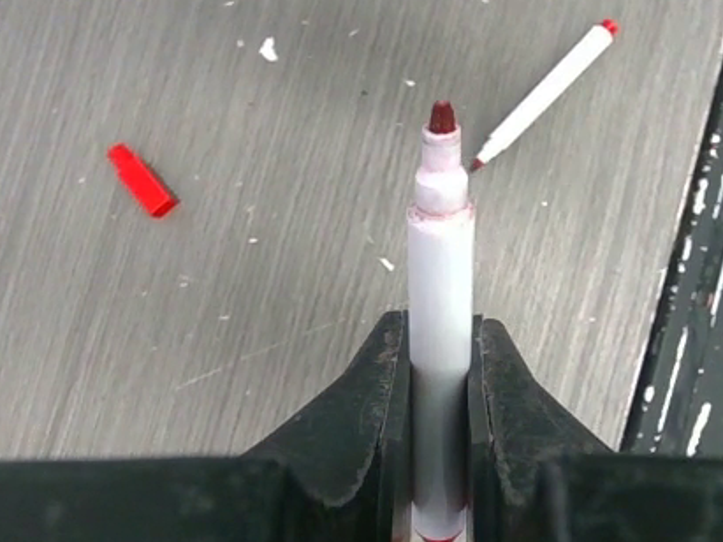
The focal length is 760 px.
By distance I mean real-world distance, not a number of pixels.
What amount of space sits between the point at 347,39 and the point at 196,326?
0.454 feet

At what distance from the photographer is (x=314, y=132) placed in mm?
328

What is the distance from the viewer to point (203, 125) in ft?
1.093

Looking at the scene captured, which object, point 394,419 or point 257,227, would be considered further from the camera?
point 257,227

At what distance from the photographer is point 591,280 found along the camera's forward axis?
1.029 ft

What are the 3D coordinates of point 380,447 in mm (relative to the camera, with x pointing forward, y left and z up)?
(88, -2, -20)

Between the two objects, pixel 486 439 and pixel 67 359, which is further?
pixel 67 359

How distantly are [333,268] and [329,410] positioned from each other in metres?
0.230

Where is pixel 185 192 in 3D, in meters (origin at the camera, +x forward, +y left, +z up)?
(0.332, 0.074, 0.034)

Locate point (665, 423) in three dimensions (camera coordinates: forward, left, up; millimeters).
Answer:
(308, -127, -64)

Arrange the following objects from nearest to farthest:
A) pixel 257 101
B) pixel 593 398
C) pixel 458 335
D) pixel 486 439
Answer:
pixel 486 439
pixel 458 335
pixel 593 398
pixel 257 101

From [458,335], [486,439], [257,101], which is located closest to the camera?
[486,439]

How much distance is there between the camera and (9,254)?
1.110 ft

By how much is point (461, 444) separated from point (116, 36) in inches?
11.17

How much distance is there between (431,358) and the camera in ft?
0.364

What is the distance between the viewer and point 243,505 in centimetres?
4.1

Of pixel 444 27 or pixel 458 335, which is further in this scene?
pixel 444 27

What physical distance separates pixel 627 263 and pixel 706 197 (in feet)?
0.146

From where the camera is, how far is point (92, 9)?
0.341 metres

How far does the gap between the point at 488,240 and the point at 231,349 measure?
0.117 m

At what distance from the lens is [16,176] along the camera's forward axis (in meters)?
0.340

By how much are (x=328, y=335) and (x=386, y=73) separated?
11.5 centimetres

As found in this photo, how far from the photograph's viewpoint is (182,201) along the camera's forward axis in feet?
1.091
